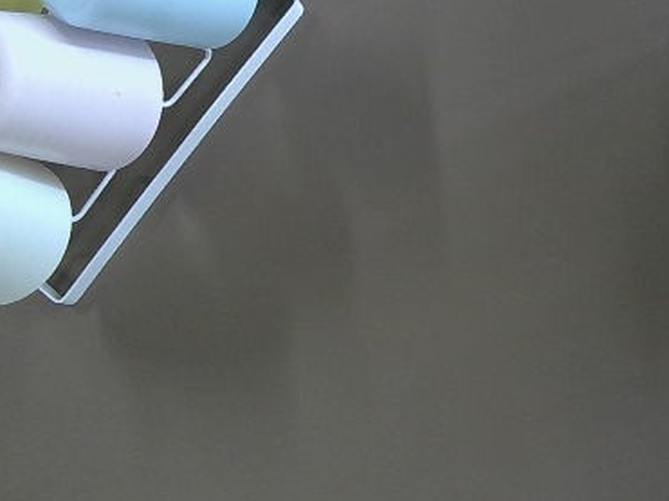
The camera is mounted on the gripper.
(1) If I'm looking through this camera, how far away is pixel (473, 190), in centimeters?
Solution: It's roughly 46.1 cm from the lens.
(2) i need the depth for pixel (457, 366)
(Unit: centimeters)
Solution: 44.9 cm.
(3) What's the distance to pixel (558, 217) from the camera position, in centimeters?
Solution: Its depth is about 44.8 cm.
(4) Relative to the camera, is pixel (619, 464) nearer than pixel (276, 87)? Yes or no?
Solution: yes
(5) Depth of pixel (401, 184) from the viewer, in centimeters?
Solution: Roughly 47.1 cm.
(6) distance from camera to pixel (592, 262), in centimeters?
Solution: About 44.0 cm from the camera.
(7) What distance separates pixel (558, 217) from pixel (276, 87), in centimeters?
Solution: Straight line: 18.2 cm.
